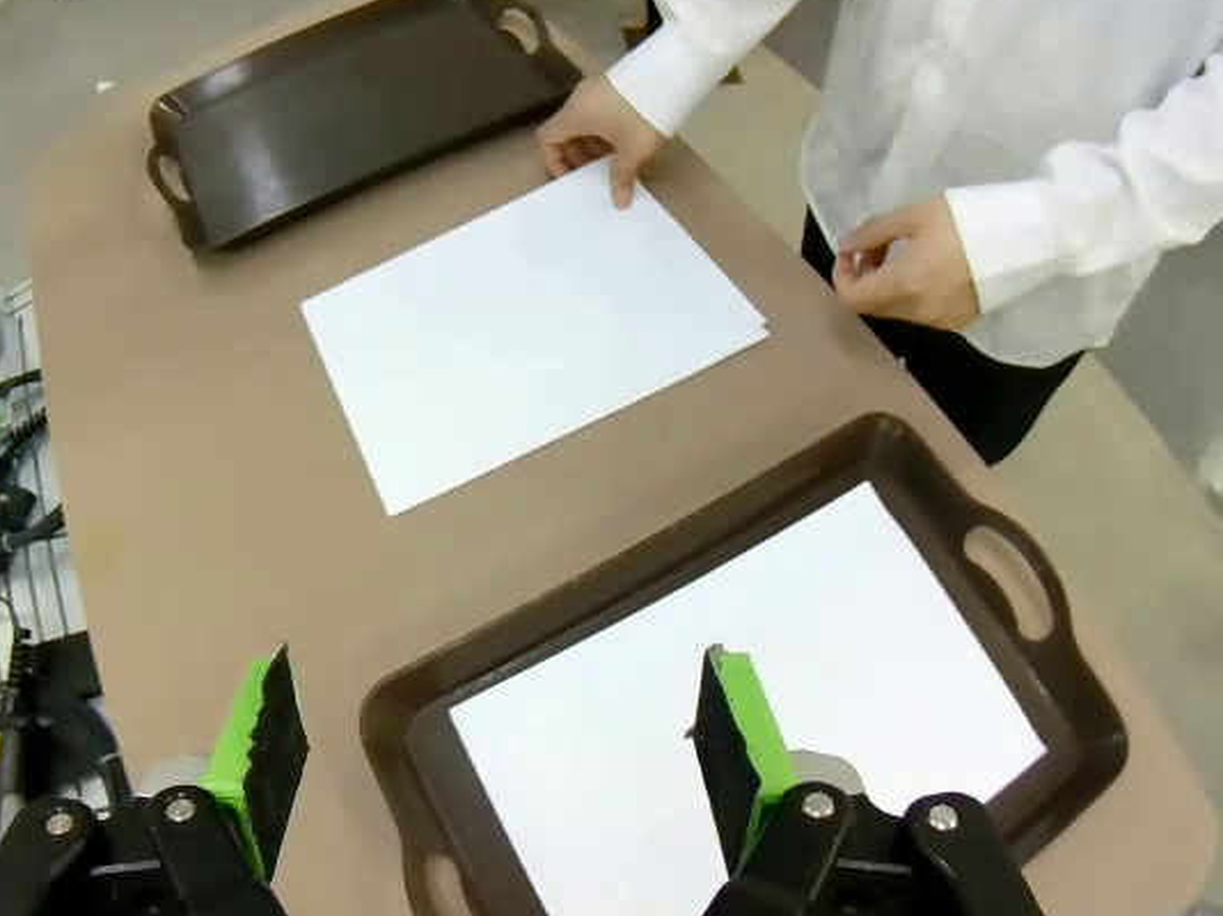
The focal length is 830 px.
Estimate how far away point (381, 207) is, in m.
0.691
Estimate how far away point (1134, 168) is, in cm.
37.4
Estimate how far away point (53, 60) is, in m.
2.824
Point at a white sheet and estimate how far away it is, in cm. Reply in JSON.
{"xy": [553, 312], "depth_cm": 60.6}
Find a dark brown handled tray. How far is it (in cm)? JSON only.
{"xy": [427, 777], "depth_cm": 44.7}
